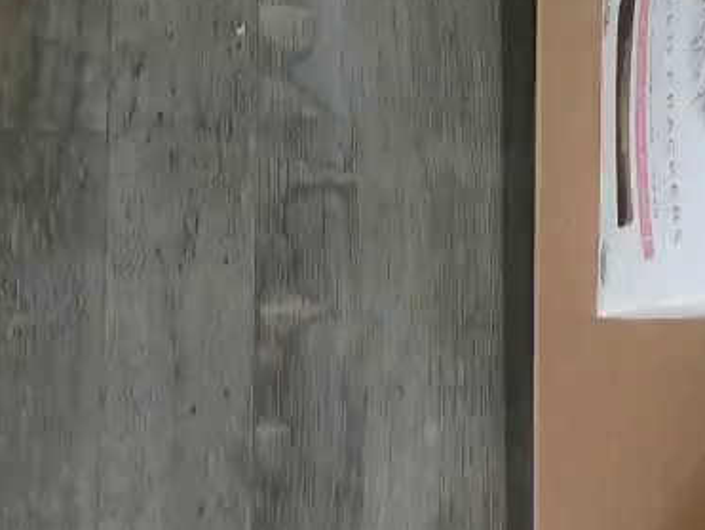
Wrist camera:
What's the camera depth reading for the point at [18, 439]? Measure in inches. Number only.
16.6
Can you tell how far the point at [280, 183] is from the camera? Measure in inches. Number only.
17.0
What's the camera depth reading for the point at [373, 73]? Measure in inches. Number only.
17.1
How far away from the viewer does the point at [90, 511] sit? Measure in inches. Number only.
16.5
The point at [342, 472] to the black rail at [519, 253], how far? Measure in inches. Number only.
4.1
